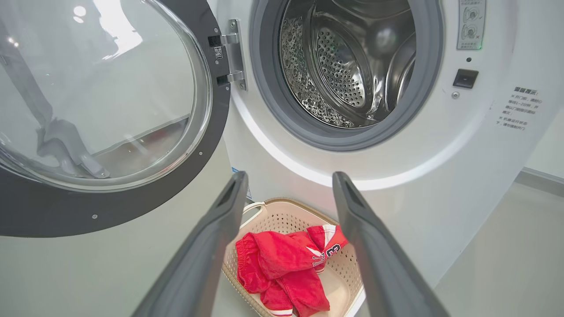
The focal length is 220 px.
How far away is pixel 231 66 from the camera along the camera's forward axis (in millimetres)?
432

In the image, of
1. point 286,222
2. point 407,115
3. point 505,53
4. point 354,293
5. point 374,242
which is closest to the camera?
point 374,242

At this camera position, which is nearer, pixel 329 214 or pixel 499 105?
pixel 499 105

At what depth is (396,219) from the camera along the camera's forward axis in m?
0.38

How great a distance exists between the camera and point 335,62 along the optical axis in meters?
0.66

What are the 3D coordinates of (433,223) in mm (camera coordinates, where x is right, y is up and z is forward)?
(245, -104, 339)

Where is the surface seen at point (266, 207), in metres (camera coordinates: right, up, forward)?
(-0.033, -0.118, 0.517)

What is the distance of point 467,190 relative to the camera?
284 millimetres

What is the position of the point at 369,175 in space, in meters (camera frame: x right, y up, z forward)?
(0.160, -0.032, 0.386)

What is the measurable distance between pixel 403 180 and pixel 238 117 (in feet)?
1.19

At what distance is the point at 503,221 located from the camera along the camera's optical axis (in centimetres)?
60.5

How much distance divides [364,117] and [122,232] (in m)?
0.82

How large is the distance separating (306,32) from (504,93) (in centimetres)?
54.7

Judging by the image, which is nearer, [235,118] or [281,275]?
[281,275]

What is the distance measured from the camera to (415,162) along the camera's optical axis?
32.1cm

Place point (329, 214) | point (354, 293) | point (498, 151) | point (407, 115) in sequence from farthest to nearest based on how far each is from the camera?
point (329, 214), point (354, 293), point (407, 115), point (498, 151)

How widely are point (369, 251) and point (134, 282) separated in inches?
25.07

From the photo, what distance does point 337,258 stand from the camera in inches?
18.46

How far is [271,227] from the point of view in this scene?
0.54 metres

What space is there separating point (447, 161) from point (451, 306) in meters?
0.37

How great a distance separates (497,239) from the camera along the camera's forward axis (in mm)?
558

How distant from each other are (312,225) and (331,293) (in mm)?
144

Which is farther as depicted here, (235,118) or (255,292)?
(235,118)
